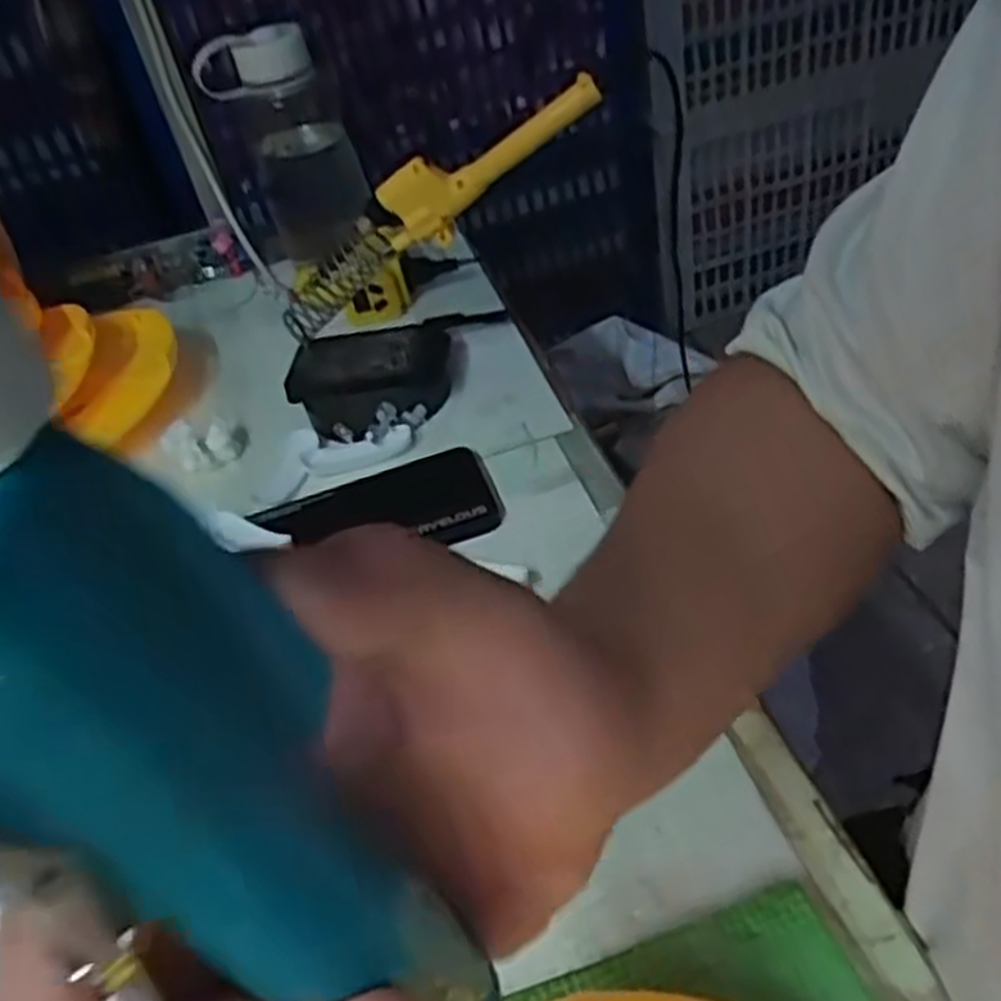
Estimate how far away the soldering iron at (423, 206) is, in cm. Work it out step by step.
Edge pixels: (292, 335), (581, 72)
True span parallel to the image plane ≈ 23.5 cm
Span in the image = sqrt((581 - 292)^2 + (335 - 72)^2) = 391 px
Focal length ≈ 960 px
Depth = focal length * true span / span in the image = 960 * 23.5 / 391 = 57.7 cm
